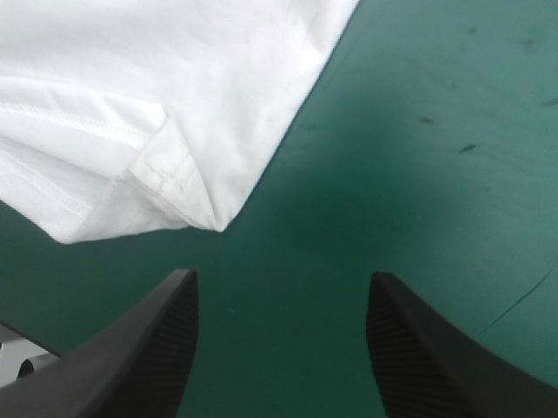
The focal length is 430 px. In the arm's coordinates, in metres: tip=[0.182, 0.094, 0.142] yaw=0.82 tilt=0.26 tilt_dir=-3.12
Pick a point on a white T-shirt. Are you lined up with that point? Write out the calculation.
White T-shirt: at (148, 111)
Where the gripper would land: (308, 239)
Gap right in the image ~ -0.068 m
Gap up in the image ~ 0.053 m
Image right, in the arm's axes = (cos(yaw), sin(yaw)) = (cos(0.82), sin(0.82)) = (0.682, 0.731)
Image up, in the arm's axes = (-sin(yaw), cos(yaw)) = (-0.731, 0.682)
Move = gap right * image right + gap up * image up = -0.068 * (0.682, 0.731) + 0.053 * (-0.731, 0.682) = (-0.085, -0.014) m
Target = tip + move = (0.182, 0.094) + (-0.085, -0.014) = (0.097, 0.080) m
Length of the move = sqrt((-0.085)**2 + (-0.014)**2) = 0.086 m
Lined up (within 0.02 m)? 0.086 >= 0.02, so no
